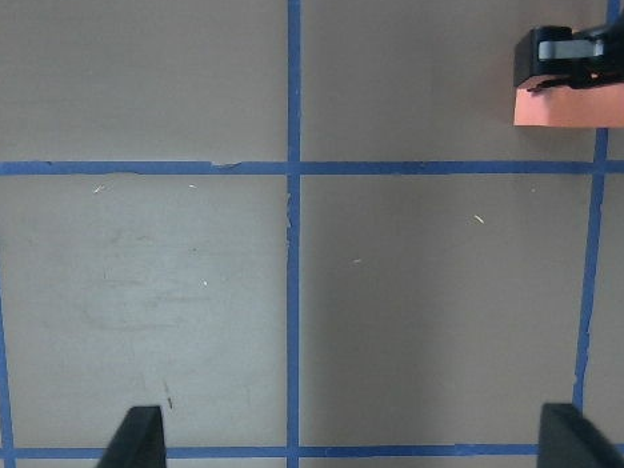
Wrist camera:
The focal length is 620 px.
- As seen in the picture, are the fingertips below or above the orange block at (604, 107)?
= below
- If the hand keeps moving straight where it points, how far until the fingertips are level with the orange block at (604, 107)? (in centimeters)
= 30.3
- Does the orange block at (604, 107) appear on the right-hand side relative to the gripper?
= yes
